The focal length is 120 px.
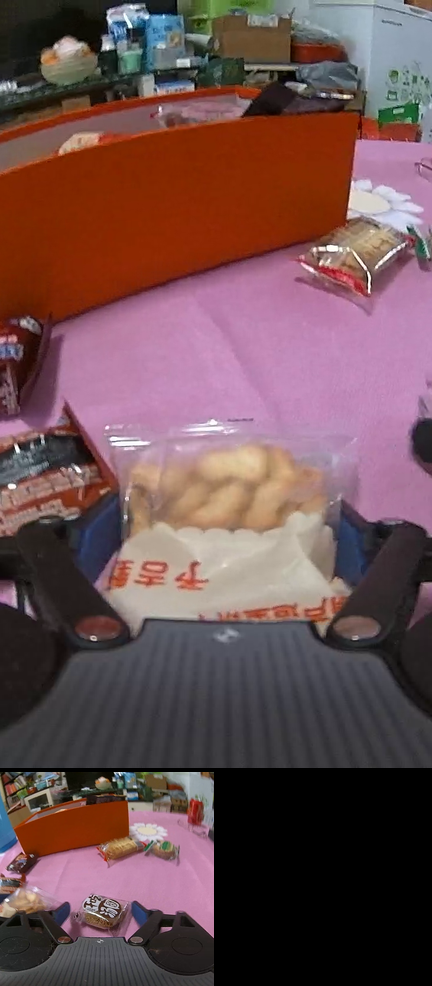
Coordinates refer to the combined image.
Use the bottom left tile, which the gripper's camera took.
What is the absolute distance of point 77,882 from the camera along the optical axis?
21.1cm

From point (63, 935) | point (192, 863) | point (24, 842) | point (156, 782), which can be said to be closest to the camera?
point (63, 935)

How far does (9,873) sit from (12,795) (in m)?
2.368

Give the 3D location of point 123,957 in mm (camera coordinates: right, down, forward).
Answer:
(8, 35, 46)

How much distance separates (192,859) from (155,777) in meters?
1.644

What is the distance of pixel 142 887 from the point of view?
188 millimetres

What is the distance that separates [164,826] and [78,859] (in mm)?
312

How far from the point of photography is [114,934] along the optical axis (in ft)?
0.450

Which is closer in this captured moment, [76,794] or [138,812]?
[138,812]

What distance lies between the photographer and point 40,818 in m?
0.222

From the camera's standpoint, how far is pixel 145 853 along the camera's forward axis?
252 millimetres

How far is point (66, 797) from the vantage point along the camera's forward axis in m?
1.397

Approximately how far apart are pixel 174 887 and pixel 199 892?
0.050 meters

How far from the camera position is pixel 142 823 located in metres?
0.383

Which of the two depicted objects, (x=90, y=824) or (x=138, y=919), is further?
(x=90, y=824)

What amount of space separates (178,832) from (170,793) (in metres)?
1.455

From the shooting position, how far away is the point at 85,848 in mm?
290

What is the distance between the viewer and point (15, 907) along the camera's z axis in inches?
5.53

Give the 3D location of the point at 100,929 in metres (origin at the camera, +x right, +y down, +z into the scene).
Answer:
(-0.008, 0.064, 0.146)

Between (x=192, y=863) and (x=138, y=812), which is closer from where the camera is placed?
(x=192, y=863)

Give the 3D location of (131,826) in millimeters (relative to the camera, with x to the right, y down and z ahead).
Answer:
(81, -172, 369)

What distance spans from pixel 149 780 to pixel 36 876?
1756 millimetres

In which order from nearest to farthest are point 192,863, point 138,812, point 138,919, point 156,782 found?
point 138,919, point 192,863, point 138,812, point 156,782
